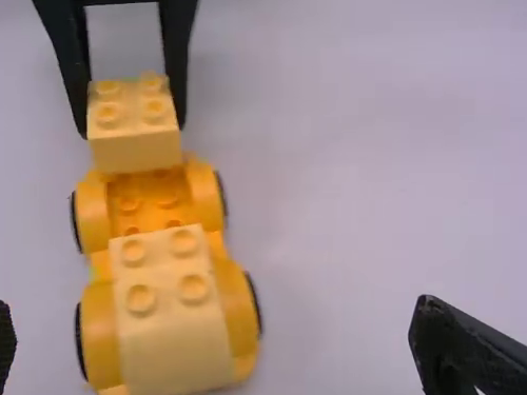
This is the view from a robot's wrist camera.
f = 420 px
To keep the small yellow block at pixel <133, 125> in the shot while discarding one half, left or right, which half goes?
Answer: right
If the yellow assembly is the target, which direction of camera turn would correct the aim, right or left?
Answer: left
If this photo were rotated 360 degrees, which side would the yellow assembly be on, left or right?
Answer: left
